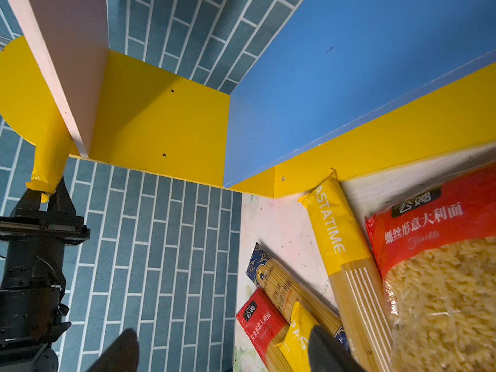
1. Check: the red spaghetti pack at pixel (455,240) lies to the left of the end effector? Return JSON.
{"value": false}
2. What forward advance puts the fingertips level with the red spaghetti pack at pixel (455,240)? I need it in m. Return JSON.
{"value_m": 0.104}
